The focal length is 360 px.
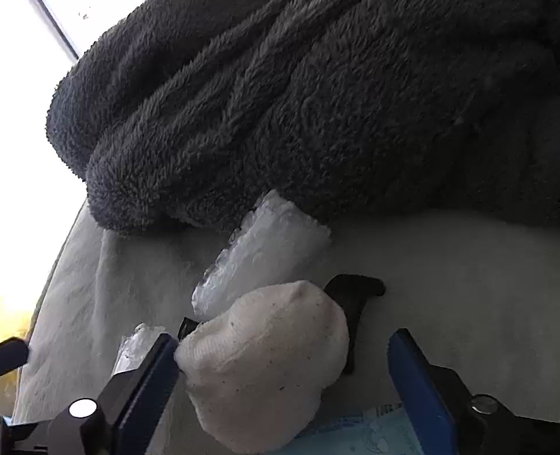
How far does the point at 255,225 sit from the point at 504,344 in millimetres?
115

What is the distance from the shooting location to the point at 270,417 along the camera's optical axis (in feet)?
0.330

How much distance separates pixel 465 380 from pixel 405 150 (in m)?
0.096

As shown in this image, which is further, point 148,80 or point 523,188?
point 148,80

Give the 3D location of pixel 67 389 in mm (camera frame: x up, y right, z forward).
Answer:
(-98, -132, 174)

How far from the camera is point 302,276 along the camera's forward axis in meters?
0.151

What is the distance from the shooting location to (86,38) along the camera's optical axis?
188.8cm

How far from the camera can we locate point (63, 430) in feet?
0.197

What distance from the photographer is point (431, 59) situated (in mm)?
122

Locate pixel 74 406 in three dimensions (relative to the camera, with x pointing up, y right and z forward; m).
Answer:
(-0.044, -0.052, 0.070)

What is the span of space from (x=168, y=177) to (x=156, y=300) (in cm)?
8.3

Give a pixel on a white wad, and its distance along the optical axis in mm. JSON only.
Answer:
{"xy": [266, 371], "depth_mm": 99}

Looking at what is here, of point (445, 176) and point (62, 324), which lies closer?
point (445, 176)

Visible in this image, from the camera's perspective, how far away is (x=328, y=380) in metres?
0.109

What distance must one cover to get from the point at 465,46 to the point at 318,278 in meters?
0.131

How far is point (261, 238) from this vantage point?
13.9 centimetres

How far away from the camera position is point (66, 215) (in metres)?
1.456

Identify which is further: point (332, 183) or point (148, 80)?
point (148, 80)
